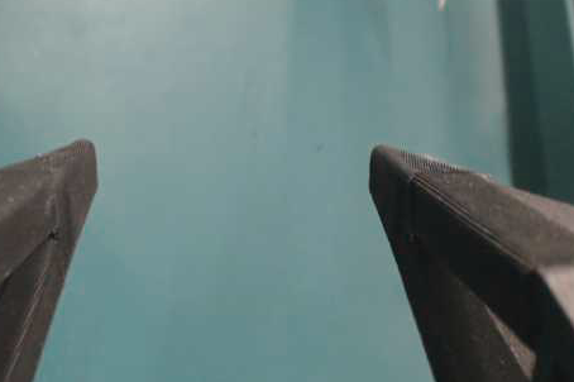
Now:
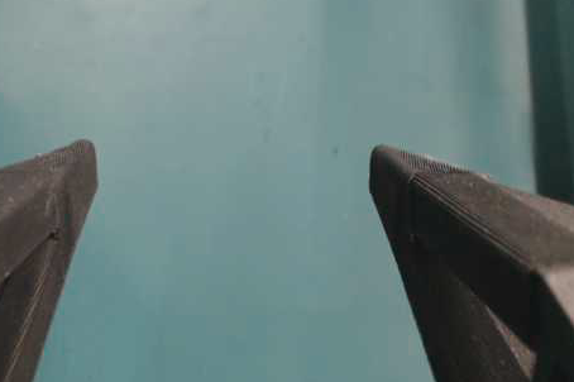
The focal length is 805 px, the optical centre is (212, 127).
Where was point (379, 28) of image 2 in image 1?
[360, 37]
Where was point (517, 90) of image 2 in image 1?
[491, 93]
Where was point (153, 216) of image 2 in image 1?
[147, 212]
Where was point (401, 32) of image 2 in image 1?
[381, 41]
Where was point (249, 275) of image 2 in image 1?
[239, 265]
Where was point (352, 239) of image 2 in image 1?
[336, 231]
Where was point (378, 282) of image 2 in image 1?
[362, 271]
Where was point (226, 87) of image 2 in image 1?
[216, 93]
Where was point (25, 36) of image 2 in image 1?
[25, 46]
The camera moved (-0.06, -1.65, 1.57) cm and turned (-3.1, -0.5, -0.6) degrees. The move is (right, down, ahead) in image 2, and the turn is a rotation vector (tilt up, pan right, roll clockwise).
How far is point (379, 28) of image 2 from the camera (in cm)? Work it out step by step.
Match in image 1: (360, 37)
Lens distortion: small
Corrected for the turn = (360, 37) rotated by (3.1, 0.5, 0.6) degrees = (370, -6)
Shift in y = -6 - 28 = -34 px
Pixels from centre = -6 - 127 = -133 px
Depth = (focal length · move down - pixels from centre · move ahead) / shift = (805 · (-1.65) - (-133) · 1.57) / (-34) = (-1328.25 - (-208.81)) / (-34) = -1119.44 / (-34) = 32.9 cm
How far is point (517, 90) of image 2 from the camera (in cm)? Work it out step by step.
Match in image 1: (491, 93)
Lens distortion: small
Corrected for the turn = (491, 93) rotated by (3.1, 0.5, 0.6) degrees = (501, 52)
Shift in y = 52 - 90 = -38 px
Pixels from centre = 52 - 127 = -75 px
Depth = (focal length · move down - pixels from centre · move ahead) / shift = (805 · (-1.65) - (-75) · 1.57) / (-38) = (-1328.25 - (-117.75)) / (-38) = -1210.5 / (-38) = 31.9 cm
